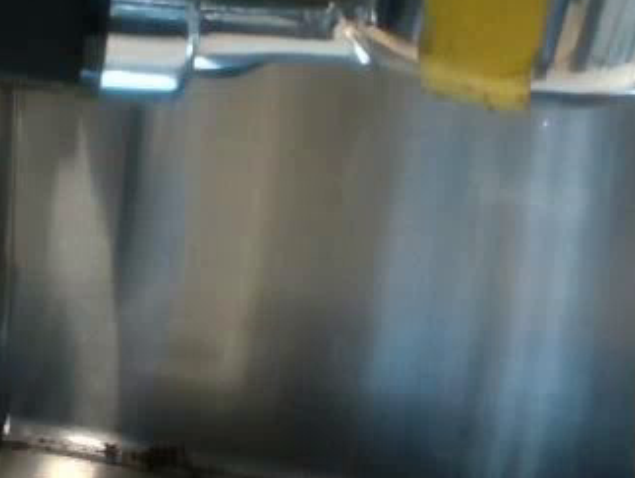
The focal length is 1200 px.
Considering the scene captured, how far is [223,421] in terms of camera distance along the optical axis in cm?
27.0

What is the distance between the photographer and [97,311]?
0.859 feet

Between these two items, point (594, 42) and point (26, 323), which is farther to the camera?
point (26, 323)

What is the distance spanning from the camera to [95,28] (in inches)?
7.29

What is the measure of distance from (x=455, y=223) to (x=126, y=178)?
6.8 centimetres

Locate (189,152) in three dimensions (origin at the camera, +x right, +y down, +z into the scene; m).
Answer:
(-0.026, -0.018, 0.243)

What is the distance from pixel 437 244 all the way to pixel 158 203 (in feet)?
0.191

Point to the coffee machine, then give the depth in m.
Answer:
(335, 323), 0.256 m

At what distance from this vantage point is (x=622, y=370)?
0.252m

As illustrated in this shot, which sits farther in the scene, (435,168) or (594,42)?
(435,168)

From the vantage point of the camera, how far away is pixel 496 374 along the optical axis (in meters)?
0.257

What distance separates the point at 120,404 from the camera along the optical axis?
0.891ft

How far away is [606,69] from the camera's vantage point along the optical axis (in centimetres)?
15.6

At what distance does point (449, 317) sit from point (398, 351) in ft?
0.044

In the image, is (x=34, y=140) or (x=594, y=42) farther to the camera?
(x=34, y=140)

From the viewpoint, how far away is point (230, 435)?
27.1 cm

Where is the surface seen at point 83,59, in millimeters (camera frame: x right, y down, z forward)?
(-37, -28, 187)
